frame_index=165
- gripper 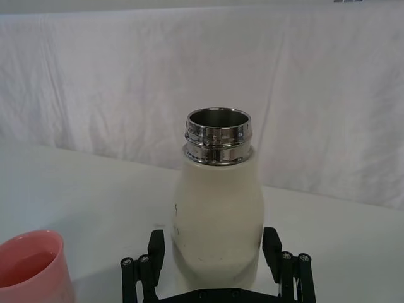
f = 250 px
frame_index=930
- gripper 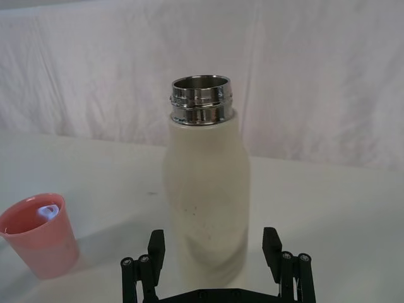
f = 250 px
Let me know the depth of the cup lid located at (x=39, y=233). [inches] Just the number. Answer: 10.0
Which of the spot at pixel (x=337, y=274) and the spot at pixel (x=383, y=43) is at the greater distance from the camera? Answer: spot at pixel (x=383, y=43)
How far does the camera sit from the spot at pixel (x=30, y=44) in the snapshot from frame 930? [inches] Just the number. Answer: 24.9
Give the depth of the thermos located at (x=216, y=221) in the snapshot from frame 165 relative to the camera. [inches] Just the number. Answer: 5.7
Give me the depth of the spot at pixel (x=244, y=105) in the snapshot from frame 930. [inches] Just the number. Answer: 20.9
